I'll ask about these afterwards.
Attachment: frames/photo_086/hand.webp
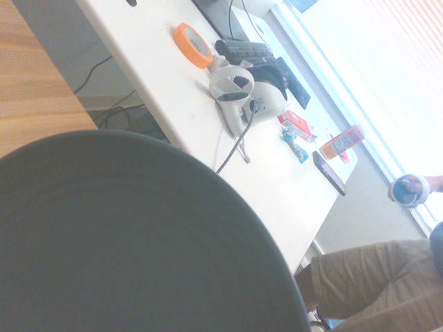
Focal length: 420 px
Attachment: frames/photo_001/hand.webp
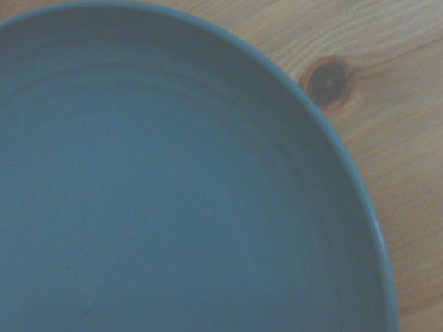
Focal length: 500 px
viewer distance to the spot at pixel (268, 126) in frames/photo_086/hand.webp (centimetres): 106.3
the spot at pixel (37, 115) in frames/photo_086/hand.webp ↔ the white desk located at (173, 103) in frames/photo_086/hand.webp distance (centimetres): 27.3
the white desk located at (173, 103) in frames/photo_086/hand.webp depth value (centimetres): 72.1
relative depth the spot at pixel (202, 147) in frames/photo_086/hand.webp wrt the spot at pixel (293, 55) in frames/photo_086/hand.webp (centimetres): -127.9
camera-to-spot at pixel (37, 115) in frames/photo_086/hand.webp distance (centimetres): 48.5
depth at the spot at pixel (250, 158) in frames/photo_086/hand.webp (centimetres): 85.1
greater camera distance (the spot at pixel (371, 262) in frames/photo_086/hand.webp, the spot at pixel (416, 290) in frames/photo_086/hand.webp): spot at pixel (371, 262) in frames/photo_086/hand.webp
